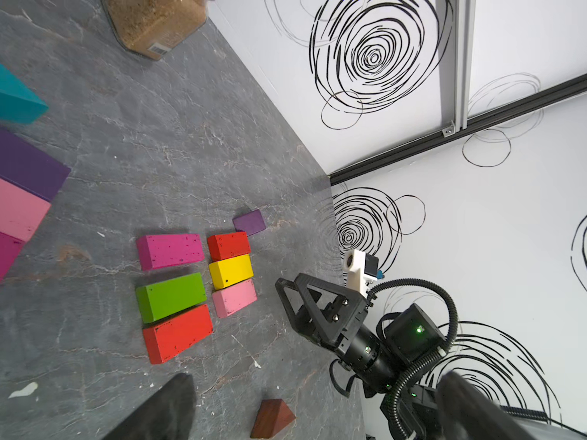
Not the length, the width: how wide is the green block at pixel column 165, row 298?
Roughly 0.029 m.

Which is the more faraway one, the green block at pixel column 165, row 298 or the teal triangle?
The green block is farther.

Let me know the length of the green block at pixel column 165, row 298.
0.059 m or so.

